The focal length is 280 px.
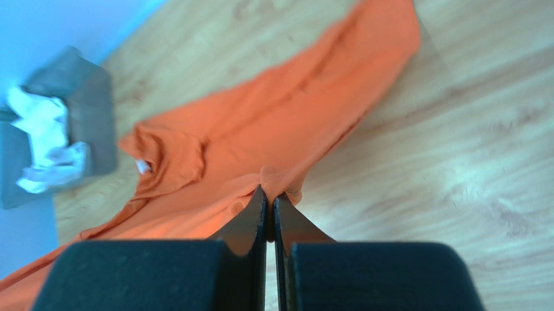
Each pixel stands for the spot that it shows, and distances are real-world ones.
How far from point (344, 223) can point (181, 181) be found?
0.987 ft

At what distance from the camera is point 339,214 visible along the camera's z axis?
37.4 centimetres

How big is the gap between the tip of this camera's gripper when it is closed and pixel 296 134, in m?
0.270

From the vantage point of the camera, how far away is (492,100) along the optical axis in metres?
0.299

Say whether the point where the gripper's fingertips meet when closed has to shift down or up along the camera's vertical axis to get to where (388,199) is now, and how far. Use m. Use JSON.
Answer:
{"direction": "down", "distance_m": 0.039}

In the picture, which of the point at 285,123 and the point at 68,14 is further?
the point at 68,14

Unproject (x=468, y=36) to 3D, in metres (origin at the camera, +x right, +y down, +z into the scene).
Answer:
(0.222, -0.135, 0.315)

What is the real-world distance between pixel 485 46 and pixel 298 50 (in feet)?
0.759

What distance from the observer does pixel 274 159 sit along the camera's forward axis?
42.8cm

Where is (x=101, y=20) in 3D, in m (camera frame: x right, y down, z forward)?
(-0.382, -0.299, 0.614)

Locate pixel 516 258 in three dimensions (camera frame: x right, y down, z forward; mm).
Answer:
(247, 105, 280)

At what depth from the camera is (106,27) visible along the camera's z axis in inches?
24.94

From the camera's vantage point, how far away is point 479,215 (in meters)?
0.298

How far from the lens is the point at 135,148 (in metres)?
0.571

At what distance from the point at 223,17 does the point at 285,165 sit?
0.298 meters

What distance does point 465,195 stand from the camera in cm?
30.5

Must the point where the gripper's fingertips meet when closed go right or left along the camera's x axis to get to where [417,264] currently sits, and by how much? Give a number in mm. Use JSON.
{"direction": "right", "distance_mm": 17}

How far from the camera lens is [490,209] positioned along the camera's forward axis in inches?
11.55

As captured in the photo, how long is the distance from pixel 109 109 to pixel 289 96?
488 millimetres

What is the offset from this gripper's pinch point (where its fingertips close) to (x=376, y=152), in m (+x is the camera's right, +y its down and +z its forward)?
(0.132, -0.020, 0.207)

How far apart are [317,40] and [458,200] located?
0.278 m

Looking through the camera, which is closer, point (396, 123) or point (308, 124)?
point (396, 123)

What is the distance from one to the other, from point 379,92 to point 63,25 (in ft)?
2.198

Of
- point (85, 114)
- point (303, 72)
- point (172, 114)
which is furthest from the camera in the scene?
point (85, 114)

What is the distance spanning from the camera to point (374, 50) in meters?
0.364

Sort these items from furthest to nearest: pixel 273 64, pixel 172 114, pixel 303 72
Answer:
1. pixel 172 114
2. pixel 273 64
3. pixel 303 72
